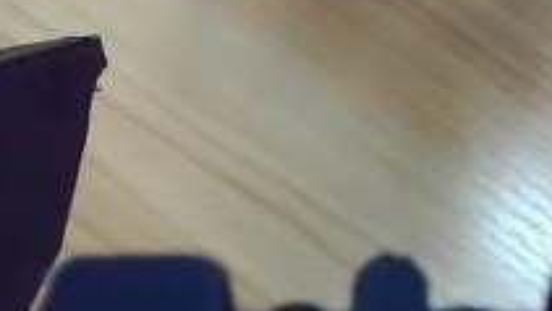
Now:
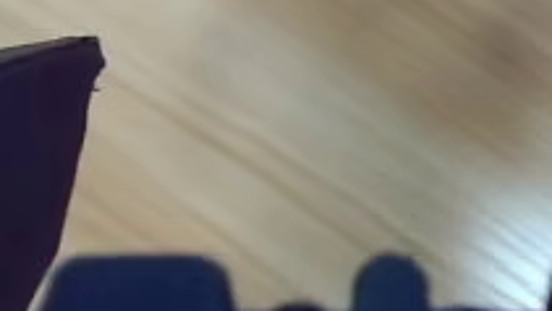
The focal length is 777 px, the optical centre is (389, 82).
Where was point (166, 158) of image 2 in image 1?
[178, 198]
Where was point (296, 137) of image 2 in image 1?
[319, 178]
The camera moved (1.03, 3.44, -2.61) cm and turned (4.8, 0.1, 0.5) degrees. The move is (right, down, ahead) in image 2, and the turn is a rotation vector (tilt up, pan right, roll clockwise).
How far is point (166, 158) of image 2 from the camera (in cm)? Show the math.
Same point in image 1: (178, 198)
Lens distortion: small
Without the rotation = (178, 198) rotated by (-4.8, -0.1, -0.5) degrees = (174, 268)
Shift in y = 268 − 158 = 110 px
Pixels from centre = 268 − 82 = 186 px
Depth = (focal length × move down − pixels from centre × move ahead) / shift = (777 × 3.44 − 186 × (-2.61)) / 110 = (2672.88 − (-485.46)) / 110 = 3158.34 / 110 = 28.7 cm
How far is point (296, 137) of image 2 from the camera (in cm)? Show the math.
Same point in image 1: (319, 178)
Lens distortion: small
Without the rotation = (319, 178) rotated by (-4.8, -0.1, -0.5) degrees = (318, 246)
Shift in y = 246 − 137 = 109 px
Pixels from centre = 246 − 82 = 164 px
Depth = (focal length × move down − pixels from centre × move ahead) / shift = (777 × 3.44 − 164 × (-2.61)) / 109 = (2672.88 − (-428.04)) / 109 = 3100.92 / 109 = 28.4 cm
